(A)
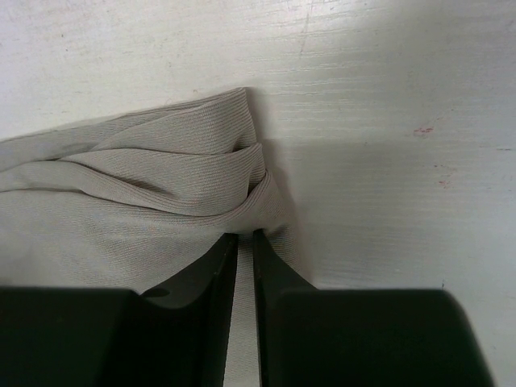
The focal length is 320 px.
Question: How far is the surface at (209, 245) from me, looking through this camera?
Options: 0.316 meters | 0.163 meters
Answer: 0.163 meters

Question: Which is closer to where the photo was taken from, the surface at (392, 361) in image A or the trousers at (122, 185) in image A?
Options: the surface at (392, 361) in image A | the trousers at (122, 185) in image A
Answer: the surface at (392, 361) in image A

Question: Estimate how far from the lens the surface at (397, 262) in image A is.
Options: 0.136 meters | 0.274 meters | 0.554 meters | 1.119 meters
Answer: 0.136 meters

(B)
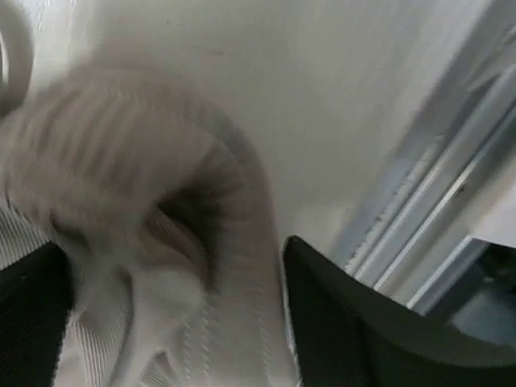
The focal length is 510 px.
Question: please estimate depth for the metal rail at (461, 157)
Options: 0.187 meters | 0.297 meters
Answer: 0.187 meters

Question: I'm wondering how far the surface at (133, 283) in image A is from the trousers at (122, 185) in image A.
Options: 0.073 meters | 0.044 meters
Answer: 0.073 meters

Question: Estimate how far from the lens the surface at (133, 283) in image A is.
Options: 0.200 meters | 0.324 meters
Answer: 0.200 meters

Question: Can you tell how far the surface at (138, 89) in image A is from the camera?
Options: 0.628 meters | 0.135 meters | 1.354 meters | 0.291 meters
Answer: 0.135 meters

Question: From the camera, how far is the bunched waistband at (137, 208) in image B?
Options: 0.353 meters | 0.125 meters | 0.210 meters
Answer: 0.125 meters

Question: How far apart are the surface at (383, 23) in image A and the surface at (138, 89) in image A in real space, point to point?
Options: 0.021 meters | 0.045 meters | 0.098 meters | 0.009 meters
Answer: 0.098 meters

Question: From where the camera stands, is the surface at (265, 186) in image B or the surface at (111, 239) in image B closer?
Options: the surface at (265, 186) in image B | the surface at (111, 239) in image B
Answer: the surface at (111, 239) in image B

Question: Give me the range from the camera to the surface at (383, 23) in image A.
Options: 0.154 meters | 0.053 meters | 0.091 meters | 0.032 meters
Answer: 0.091 meters

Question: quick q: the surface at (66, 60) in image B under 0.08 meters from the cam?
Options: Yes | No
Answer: No

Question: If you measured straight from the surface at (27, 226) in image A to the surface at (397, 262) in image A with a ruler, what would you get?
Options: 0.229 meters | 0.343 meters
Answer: 0.229 meters

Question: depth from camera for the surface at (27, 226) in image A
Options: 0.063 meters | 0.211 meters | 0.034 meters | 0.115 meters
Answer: 0.211 meters

